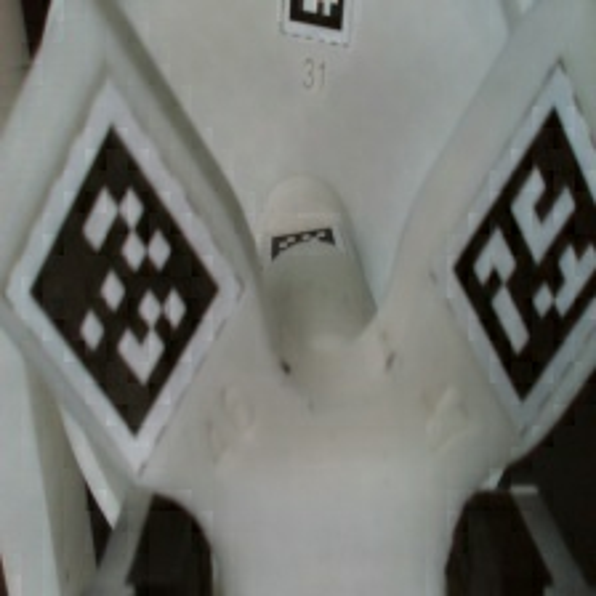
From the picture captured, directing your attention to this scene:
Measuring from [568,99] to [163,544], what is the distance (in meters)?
0.074

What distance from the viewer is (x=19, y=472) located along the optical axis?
16.1cm

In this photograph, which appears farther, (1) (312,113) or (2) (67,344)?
(1) (312,113)

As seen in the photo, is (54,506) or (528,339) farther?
(54,506)

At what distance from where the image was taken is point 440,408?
7.1cm

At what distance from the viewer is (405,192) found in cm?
17.3

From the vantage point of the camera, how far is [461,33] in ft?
0.530

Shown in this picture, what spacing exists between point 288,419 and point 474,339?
31mm

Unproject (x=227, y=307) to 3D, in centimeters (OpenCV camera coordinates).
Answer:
(-1.2, 0.1, 6.5)

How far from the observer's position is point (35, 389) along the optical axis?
0.159m

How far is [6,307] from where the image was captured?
6.2cm

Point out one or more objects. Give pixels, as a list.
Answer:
- small rounded stub [312,262]

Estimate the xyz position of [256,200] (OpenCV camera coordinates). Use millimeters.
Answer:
(-18, -21, 170)

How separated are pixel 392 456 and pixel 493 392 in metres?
0.018

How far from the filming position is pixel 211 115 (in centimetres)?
16.2

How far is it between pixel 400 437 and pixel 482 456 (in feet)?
0.049

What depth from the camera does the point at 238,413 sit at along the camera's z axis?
67mm
